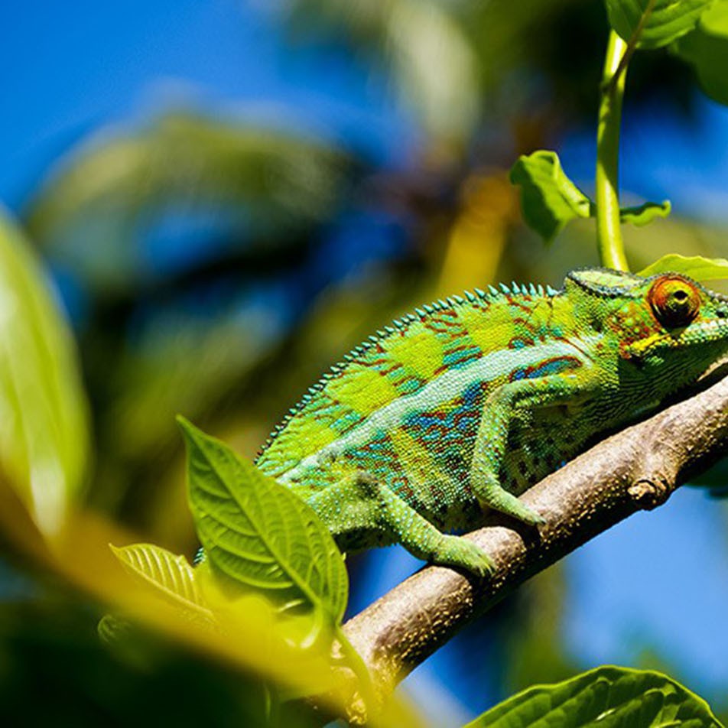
Question: Estimate the distance between the camera and pixel (589,506). Roughly is fine.
Answer: 20 inches

Question: Would the leaf stem near (611,156) be farther from the viewpoint than the tree branch near (648,472)? (yes/no)
Answer: Yes

Question: What's the range from the camera to pixel (47,466)? Roughly is fine.
Answer: 13 inches

Question: how far the tree branch near (648,472) from the leaf stem near (611,156)
Roughly is fine.
Answer: 6 inches

Question: From the camera's point of view, which is nearer: pixel (535,180) or pixel (210,518)?
Answer: Pixel (210,518)

Question: Tell me the distance between pixel (210,518) and pixel (47,466). Roughly is fine.
Answer: 4 inches

